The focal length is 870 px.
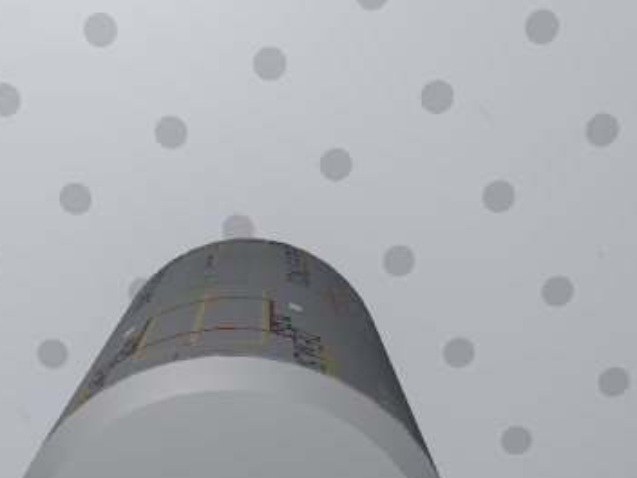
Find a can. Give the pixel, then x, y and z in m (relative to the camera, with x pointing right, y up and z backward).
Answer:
(236, 462), at (-0.013, -0.034, -0.131)

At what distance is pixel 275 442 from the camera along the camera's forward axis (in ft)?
0.428

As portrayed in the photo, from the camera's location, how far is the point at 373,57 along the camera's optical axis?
22.9 centimetres

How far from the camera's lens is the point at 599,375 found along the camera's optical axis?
0.815ft

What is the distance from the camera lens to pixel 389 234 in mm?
238

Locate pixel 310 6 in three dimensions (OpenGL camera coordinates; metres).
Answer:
(-0.002, 0.060, -0.226)

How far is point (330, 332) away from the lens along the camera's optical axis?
160mm

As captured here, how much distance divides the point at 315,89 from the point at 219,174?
34 millimetres

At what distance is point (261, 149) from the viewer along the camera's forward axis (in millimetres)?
232

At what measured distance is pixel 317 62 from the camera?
0.229m

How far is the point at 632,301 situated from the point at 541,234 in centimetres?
3.2

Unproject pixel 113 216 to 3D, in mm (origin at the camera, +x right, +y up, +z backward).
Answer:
(-56, 6, -233)

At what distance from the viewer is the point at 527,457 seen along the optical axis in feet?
0.827
